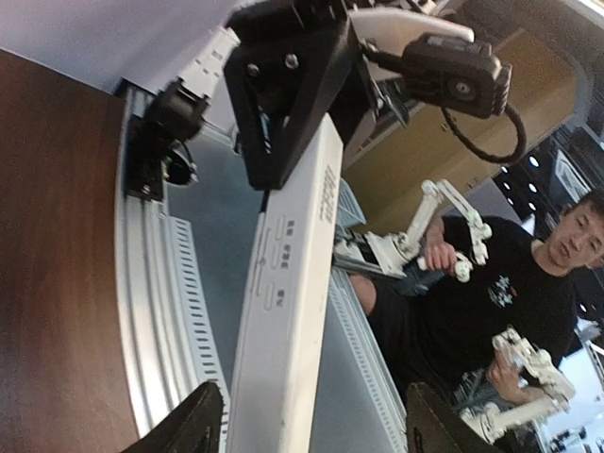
Along the viewing direction, how far away is the spot at pixel (337, 49)?
5.0 inches
Next: the spot at pixel (244, 386) or the spot at pixel (130, 112), which is closer to the camera?
The spot at pixel (244, 386)
Compute the depth of the spot at pixel (387, 219) in camera coordinates.
112.6 inches
distance from camera to the spot at pixel (545, 251)?
30.1 inches
